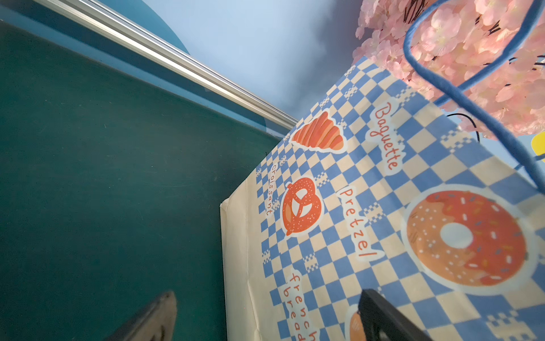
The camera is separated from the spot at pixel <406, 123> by 0.133 meters.
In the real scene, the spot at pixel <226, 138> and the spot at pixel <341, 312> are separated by 0.374 meters, point to point.
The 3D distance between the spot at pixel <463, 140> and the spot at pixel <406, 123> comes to 0.033 meters.
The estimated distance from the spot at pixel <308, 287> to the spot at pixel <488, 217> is 0.116 meters.
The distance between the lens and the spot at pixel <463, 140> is 0.107 meters.
